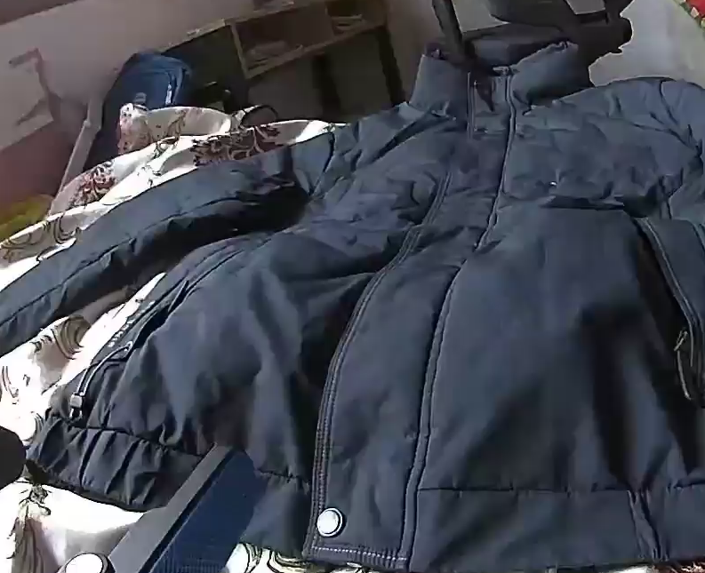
Estimate the distance between the camera and the surface at (421, 208).
a: 0.486 meters b: 0.117 meters c: 0.238 meters
a: 0.486 meters
Find the depth of the surface at (556, 569).
a: 0.207 meters b: 0.851 meters c: 0.420 meters
a: 0.207 meters
Compute the depth of the dark navy padded jacket near (540, 299) in camera coordinates.
a: 0.572 meters b: 1.185 meters c: 0.276 meters d: 0.133 meters
c: 0.276 meters
Is it the case that the surface at (120, 290) is closer to the camera than the surface at (324, 180)?
a: Yes b: No
a: Yes
